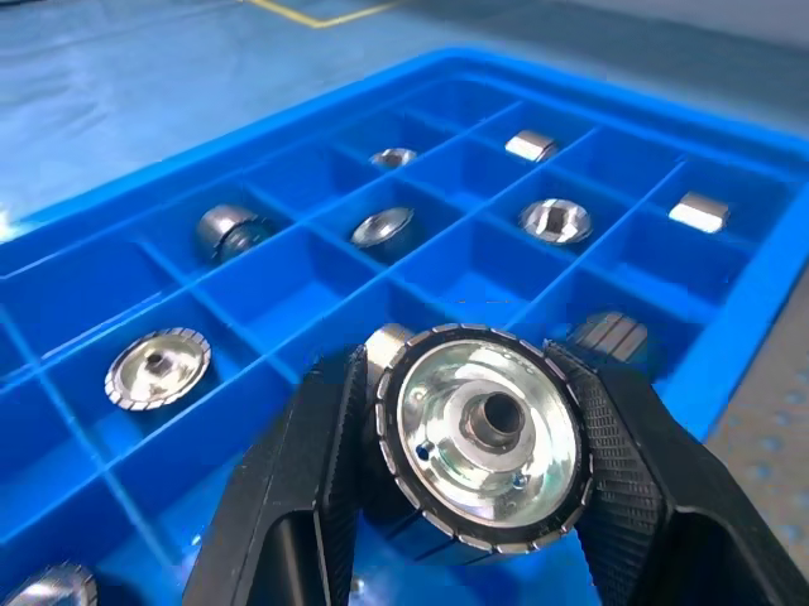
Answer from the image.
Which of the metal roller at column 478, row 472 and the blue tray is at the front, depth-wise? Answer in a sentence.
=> The metal roller is in front.
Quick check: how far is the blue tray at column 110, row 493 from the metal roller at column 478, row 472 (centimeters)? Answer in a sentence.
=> My estimate is 12.0 centimetres.
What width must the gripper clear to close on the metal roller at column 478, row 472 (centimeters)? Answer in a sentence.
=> That'd be about 3.4 centimetres.
